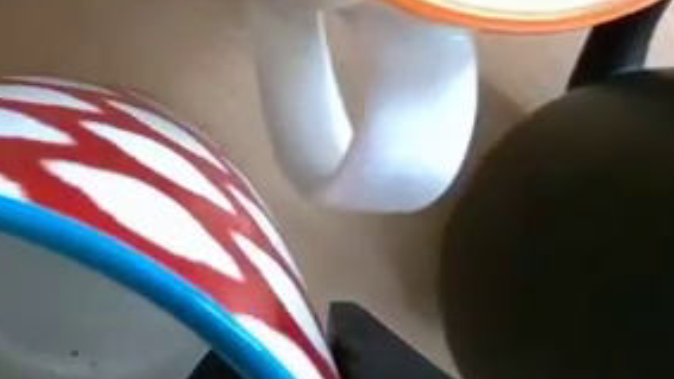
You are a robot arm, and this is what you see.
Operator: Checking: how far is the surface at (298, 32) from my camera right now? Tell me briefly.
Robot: About 136 millimetres from the camera.
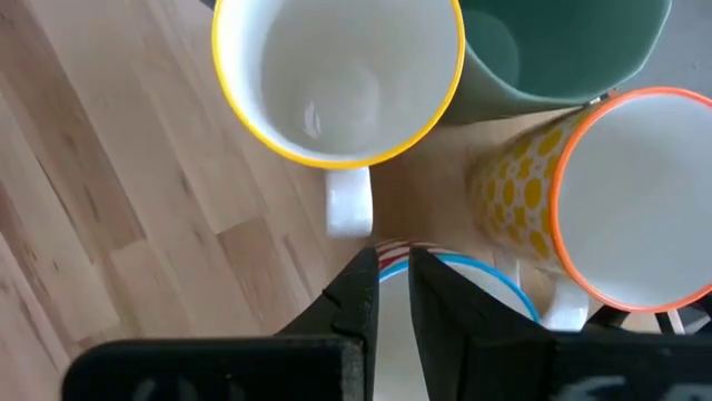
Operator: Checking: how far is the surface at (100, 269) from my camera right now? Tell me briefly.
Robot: About 261 millimetres from the camera.
